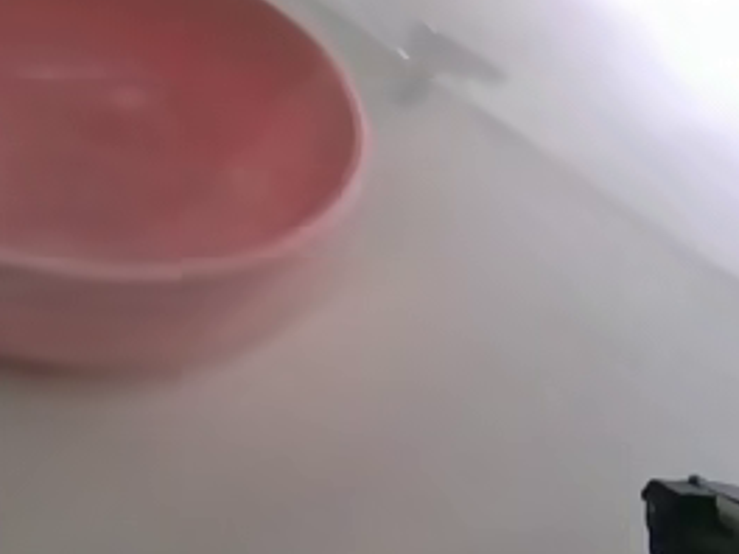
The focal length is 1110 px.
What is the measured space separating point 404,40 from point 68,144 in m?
0.167

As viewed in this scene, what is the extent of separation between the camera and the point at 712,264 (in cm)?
38.4

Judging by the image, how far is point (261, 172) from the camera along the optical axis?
0.971 ft

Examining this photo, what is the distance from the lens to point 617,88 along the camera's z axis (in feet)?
1.484

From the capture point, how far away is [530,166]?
390mm

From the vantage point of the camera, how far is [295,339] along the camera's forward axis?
0.922 feet

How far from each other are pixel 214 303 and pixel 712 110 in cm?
28.8

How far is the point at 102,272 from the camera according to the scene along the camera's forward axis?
210 millimetres

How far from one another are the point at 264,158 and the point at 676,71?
0.240 metres

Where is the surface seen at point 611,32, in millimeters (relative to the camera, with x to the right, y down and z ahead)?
(95, -98, 484)

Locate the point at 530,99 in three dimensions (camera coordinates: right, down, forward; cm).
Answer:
(5.6, -6.3, 42.4)

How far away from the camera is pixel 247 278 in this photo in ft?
0.776

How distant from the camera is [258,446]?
0.252 metres

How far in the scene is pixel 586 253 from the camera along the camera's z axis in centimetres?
36.3

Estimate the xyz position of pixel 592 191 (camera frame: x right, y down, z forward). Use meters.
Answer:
(0.072, -0.027, 0.391)

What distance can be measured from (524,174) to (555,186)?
0.44 inches
